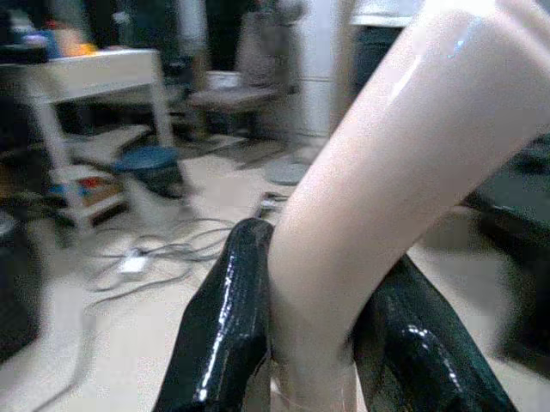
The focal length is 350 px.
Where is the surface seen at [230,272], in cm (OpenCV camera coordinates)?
(-0.8, 1.2, 6.1)

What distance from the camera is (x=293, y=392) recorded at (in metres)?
0.081

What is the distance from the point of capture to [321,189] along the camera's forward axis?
0.203ft

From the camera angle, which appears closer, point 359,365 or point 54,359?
point 359,365

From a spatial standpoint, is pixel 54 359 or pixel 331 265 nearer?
pixel 331 265

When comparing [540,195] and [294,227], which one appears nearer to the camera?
[294,227]

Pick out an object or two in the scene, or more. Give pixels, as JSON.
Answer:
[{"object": "curved cream dustpan handle", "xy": [403, 164]}]

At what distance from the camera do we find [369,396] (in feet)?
0.225

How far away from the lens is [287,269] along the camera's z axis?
0.213 ft

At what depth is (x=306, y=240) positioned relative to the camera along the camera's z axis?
0.062 m

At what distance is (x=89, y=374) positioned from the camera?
847 mm

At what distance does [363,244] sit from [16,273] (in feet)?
3.632

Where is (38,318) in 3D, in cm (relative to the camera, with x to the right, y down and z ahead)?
(-65.9, 33.0, 97.6)

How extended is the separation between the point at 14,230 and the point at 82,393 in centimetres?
48.4

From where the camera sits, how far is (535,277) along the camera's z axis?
82.4 cm

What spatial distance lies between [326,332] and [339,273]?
15mm

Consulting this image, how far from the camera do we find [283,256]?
66 mm
